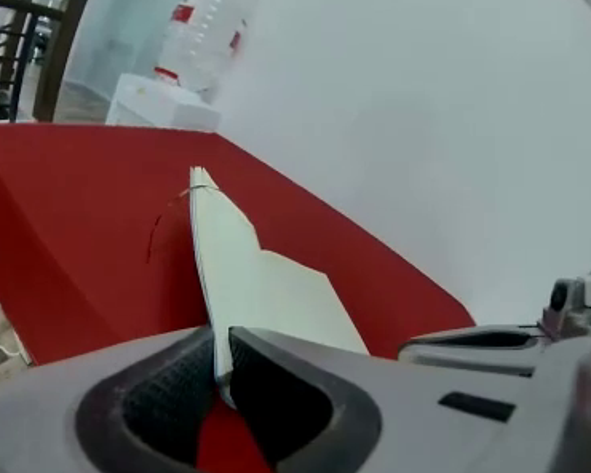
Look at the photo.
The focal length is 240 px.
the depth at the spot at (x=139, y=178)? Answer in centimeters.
31
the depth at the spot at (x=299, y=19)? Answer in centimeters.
68
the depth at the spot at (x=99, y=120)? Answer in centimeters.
216
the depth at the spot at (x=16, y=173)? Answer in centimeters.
15
